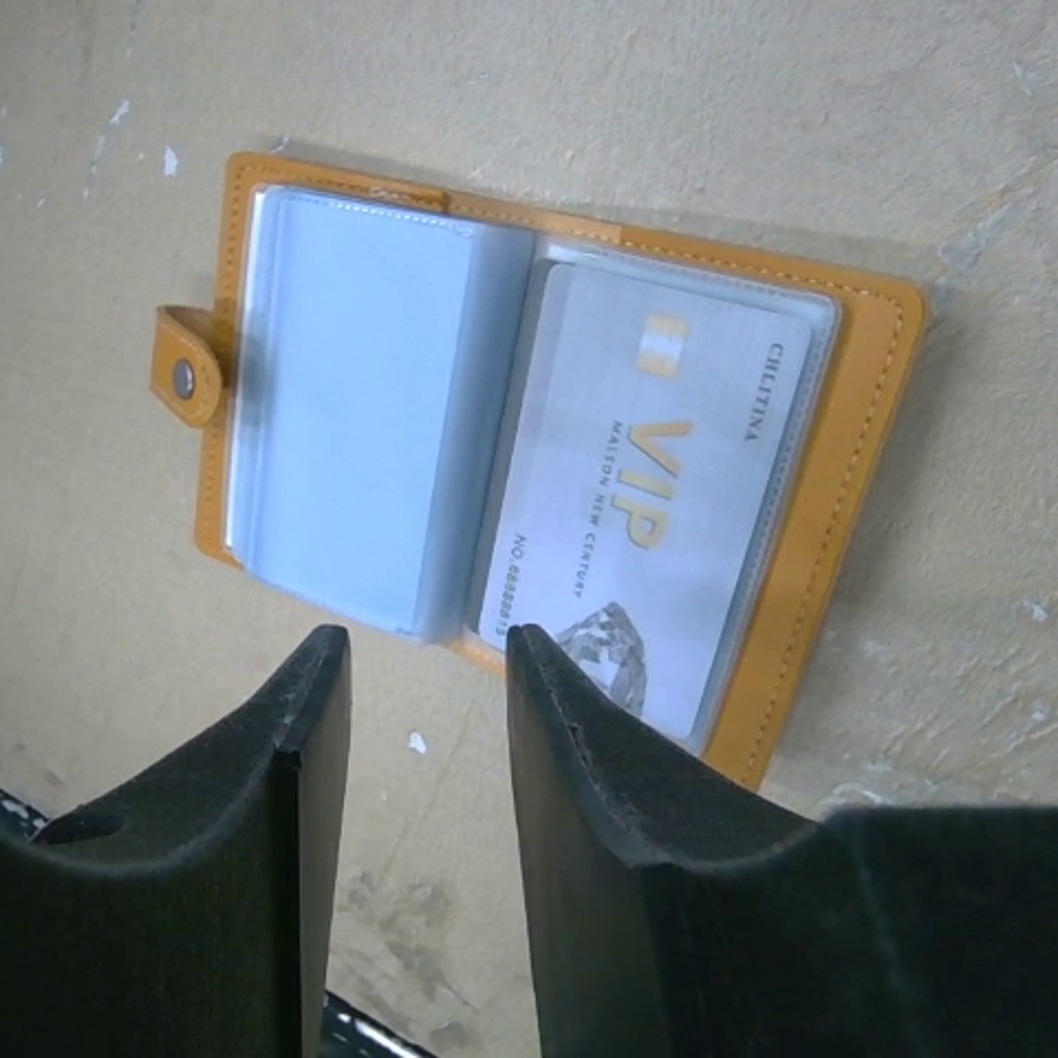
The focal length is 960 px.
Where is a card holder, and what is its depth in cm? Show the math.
Pixel: (479, 373)
Opposite edges: (429, 639), (577, 219)
Span in the image = sqrt((577 - 429)^2 + (639 - 219)^2) = 445 px
Actual span ≈ 9.7 cm
Depth = focal length * actual span / span in the image = 960 * 9.7 / 445 = 20.9 cm
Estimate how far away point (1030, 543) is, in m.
0.17
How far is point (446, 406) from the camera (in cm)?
20.5
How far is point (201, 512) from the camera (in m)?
0.26
